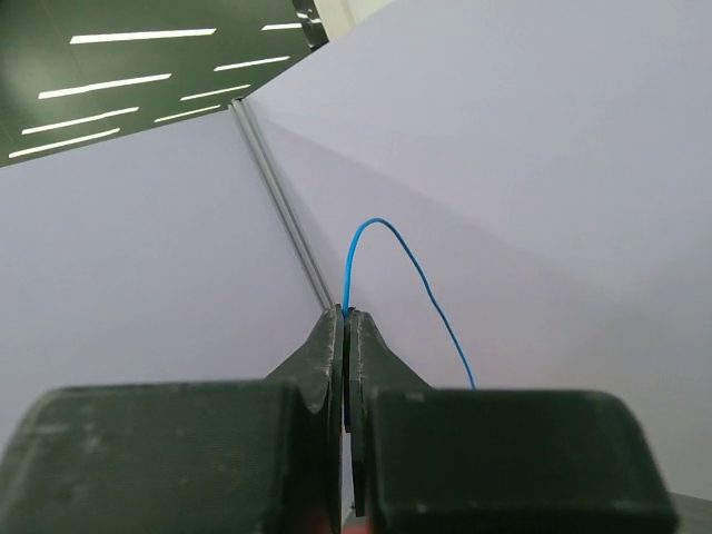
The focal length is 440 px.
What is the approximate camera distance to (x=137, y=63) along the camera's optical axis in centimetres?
315.1

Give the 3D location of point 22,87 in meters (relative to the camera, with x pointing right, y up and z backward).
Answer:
(-2.165, 1.159, -2.789)

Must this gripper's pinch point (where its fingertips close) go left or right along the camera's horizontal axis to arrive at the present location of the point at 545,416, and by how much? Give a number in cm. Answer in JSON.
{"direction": "right", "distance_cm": 1.7}

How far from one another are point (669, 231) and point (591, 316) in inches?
7.11

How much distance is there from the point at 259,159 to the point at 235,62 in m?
3.047

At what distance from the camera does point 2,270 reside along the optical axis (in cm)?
64.7

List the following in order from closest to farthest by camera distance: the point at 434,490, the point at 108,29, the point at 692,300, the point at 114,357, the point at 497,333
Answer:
the point at 434,490
the point at 692,300
the point at 114,357
the point at 497,333
the point at 108,29

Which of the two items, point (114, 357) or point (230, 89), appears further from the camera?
point (230, 89)

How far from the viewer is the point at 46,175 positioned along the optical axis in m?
0.700

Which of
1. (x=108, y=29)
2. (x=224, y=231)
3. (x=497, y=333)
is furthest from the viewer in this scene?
(x=108, y=29)

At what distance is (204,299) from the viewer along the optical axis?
2.839 ft

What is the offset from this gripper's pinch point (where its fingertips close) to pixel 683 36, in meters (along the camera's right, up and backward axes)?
(0.380, 0.284, -0.350)

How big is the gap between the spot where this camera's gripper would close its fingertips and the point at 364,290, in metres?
0.850

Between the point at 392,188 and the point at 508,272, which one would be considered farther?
the point at 392,188

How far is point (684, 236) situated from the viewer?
1.895ft

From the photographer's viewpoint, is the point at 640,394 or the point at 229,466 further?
the point at 640,394

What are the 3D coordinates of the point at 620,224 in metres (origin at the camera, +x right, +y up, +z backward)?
(0.376, 0.061, -0.619)

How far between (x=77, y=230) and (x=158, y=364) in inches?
10.59

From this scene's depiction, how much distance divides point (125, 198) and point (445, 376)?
0.740 m

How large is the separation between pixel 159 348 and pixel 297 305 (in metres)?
0.326

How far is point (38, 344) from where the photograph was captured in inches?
26.27

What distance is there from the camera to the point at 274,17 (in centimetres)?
370.9

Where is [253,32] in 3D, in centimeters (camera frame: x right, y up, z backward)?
(-87.6, 195.8, -362.2)

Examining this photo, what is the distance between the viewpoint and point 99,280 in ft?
2.420

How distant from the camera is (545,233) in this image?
0.691 meters

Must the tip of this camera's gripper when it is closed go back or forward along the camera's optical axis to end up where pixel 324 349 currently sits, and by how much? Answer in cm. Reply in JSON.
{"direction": "back", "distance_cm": 4.7}

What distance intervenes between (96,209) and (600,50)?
0.806 meters
